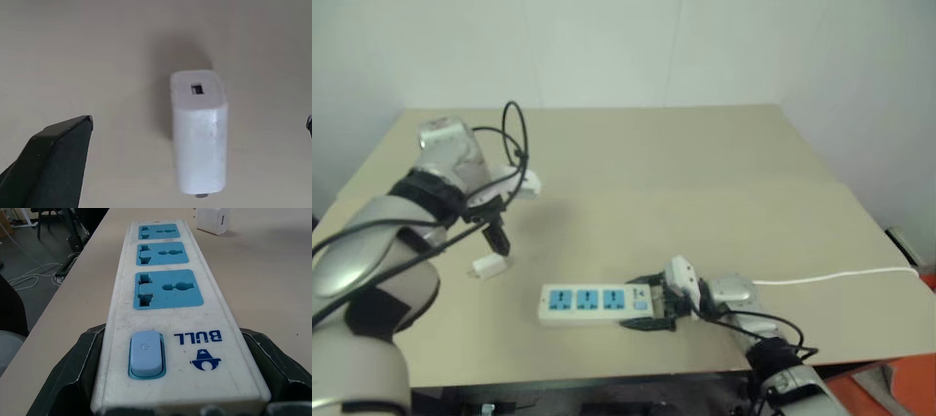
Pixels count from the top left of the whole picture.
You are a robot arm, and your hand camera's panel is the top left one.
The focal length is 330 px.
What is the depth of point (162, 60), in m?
0.15
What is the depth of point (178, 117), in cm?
12.8
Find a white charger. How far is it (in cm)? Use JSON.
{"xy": [199, 133], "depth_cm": 12.9}
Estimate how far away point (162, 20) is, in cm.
14.1
